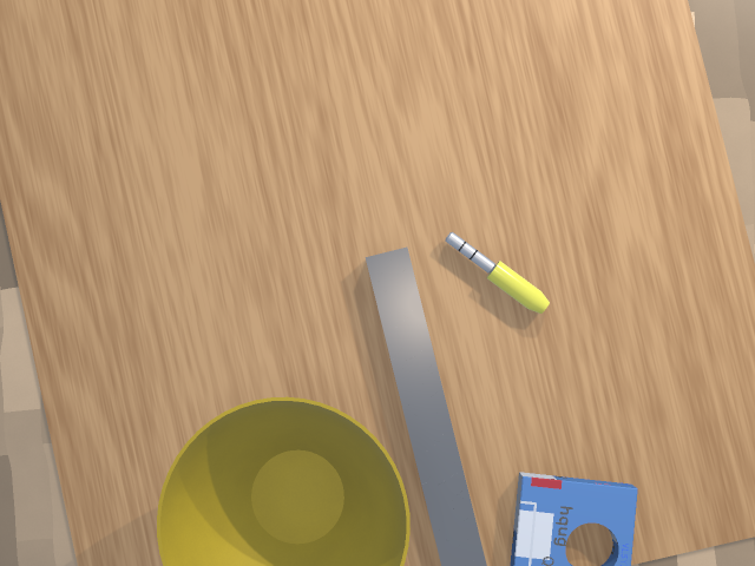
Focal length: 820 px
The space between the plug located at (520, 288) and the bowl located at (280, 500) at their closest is 107 mm.
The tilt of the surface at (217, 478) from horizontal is 58 degrees.
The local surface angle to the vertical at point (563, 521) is 90 degrees.
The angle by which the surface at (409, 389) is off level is 0 degrees.
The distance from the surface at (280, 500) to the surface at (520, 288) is 170 mm.
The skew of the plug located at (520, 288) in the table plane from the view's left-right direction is 37 degrees.
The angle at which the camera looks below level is 87 degrees.
